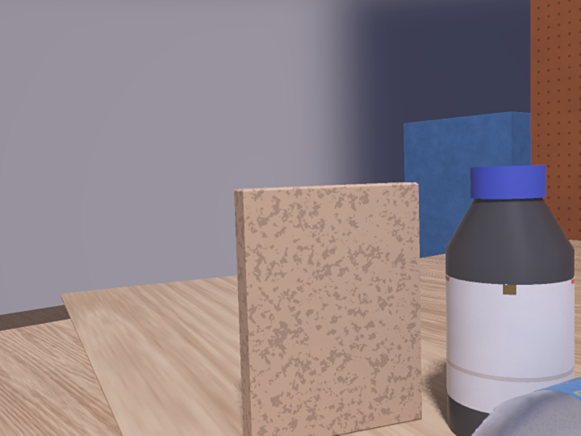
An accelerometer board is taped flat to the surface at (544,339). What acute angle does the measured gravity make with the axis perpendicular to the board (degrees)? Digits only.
90
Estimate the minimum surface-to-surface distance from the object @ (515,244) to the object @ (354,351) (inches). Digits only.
0.4
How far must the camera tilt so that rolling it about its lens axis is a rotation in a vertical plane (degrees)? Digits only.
4
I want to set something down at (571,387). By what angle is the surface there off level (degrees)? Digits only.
5
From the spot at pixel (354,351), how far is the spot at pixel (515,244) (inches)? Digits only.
3.1
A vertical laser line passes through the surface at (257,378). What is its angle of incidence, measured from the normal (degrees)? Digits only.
90
